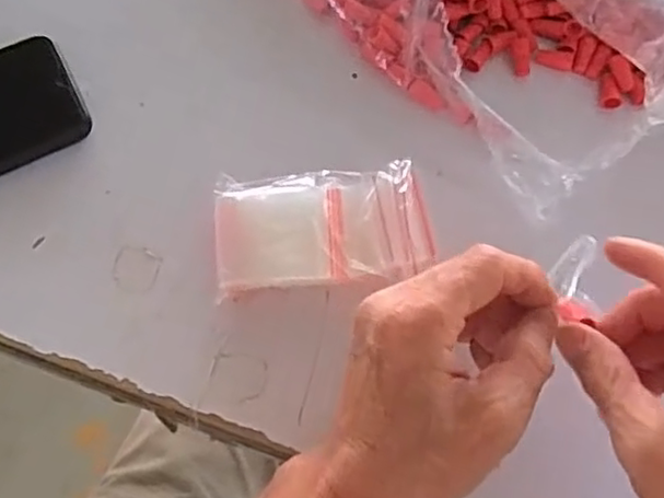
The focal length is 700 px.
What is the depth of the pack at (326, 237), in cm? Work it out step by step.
Edge pixels: (214, 245), (428, 218)
Real span: about 11.7 cm
Span in pixels = sqrt((428 - 214)^2 + (245 - 218)^2) = 216 px
Depth = focal length * real span / span in pixels = 700 * 11.7 / 216 = 37.9 cm
